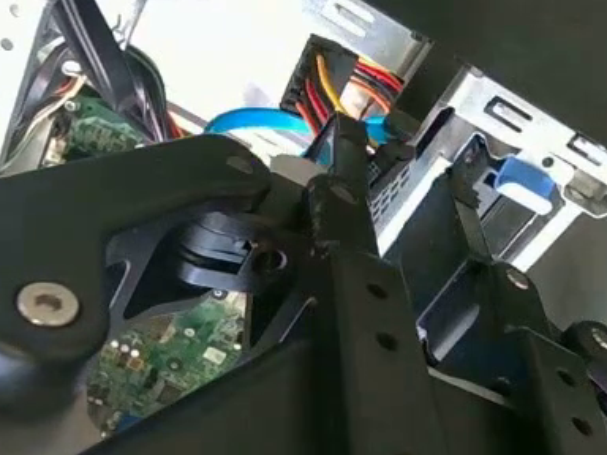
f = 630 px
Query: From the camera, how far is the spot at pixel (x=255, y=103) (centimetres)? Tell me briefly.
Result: About 34.2 centimetres from the camera.
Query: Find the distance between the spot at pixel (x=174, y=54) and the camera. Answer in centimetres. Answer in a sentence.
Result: That's 33.6 centimetres.
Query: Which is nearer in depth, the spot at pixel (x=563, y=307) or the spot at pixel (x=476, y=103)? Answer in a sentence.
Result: That would be the spot at pixel (x=476, y=103).
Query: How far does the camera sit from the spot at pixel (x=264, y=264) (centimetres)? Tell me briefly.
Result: Depth: 11.3 centimetres.
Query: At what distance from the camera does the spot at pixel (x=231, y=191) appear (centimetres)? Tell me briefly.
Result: 10.7 centimetres, roughly.
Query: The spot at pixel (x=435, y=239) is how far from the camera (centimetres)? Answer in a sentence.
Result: The depth is 14.2 centimetres.
